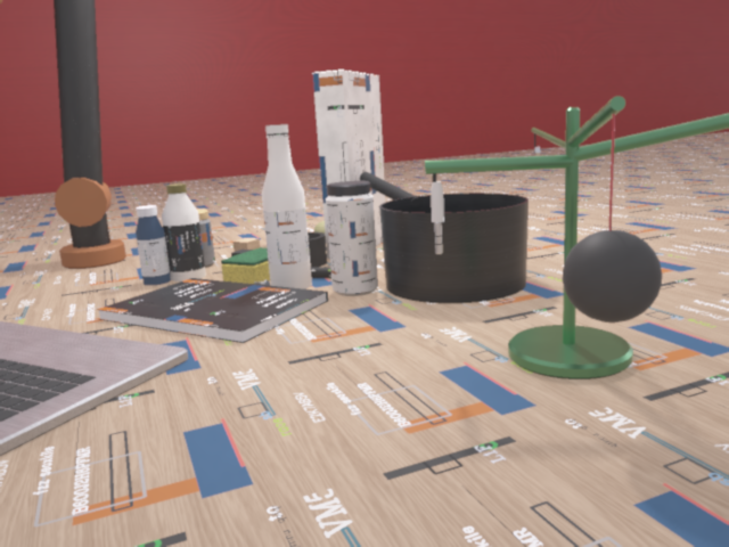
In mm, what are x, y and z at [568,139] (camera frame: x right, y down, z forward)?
(175, -115, 524)

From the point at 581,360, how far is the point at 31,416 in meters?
0.46

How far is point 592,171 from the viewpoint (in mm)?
2303

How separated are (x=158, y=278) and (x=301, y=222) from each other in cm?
26.5

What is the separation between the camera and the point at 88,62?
107.5 centimetres

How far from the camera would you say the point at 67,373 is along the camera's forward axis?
583mm

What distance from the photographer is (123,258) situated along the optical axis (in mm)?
1167

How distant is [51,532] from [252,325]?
340 mm

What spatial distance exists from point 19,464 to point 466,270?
507mm

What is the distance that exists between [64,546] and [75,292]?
66.9 centimetres

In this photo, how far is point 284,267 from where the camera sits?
0.86 meters

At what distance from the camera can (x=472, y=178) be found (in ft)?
7.66

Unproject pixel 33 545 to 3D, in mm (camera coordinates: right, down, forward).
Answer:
(-192, 157, 354)

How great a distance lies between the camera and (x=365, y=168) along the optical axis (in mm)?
1087

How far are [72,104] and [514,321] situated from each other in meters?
0.86

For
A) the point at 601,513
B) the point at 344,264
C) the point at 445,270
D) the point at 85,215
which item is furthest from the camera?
the point at 85,215

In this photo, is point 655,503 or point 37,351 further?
point 37,351

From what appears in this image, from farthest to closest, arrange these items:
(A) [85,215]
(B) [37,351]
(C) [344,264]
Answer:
1. (A) [85,215]
2. (C) [344,264]
3. (B) [37,351]

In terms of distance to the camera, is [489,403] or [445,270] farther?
[445,270]

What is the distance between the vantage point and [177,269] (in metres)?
0.97

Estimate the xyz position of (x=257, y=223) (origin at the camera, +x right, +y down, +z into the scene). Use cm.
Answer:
(-26.6, -12.4, 152.9)

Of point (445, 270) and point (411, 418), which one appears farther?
point (445, 270)

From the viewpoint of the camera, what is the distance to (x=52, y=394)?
0.53 m
